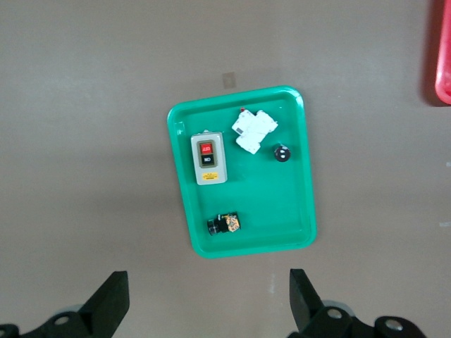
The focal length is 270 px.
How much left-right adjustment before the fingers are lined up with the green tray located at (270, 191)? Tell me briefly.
About 9.9 centimeters right, I think.
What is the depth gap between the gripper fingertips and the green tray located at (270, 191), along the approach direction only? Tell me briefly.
It's 40.9 centimeters.
